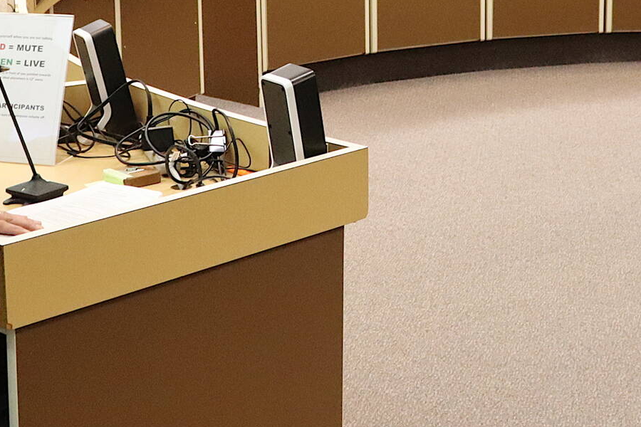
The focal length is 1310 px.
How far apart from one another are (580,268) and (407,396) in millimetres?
1061

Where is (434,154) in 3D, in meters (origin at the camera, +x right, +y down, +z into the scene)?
(0.45, -0.24, 5.24)

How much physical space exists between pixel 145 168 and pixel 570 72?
15.6 ft

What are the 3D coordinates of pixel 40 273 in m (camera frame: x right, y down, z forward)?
(-0.36, 0.08, 1.66)

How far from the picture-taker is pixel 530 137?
216 inches

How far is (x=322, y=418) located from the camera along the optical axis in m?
2.15

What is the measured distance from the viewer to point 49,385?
5.69 ft

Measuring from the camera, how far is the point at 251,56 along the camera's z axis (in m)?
6.07

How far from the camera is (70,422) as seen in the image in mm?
1771

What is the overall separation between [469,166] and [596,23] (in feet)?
7.14

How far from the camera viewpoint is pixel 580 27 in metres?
6.85

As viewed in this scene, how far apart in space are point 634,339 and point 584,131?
2197mm

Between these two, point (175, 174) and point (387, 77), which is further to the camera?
point (387, 77)

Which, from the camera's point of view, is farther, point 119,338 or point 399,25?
point 399,25

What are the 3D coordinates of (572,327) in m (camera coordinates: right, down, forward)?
(0.67, 0.30, 3.58)

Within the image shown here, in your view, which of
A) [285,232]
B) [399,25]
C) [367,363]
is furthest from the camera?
[399,25]

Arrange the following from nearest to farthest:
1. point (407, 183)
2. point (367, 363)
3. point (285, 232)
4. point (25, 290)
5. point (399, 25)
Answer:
point (25, 290) < point (285, 232) < point (367, 363) < point (407, 183) < point (399, 25)

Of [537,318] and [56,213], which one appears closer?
[56,213]

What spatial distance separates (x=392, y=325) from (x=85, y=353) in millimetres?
1865

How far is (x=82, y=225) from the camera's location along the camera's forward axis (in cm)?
170

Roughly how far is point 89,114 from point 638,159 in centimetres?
309

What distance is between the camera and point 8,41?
94.6 inches

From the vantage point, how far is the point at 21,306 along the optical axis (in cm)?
165
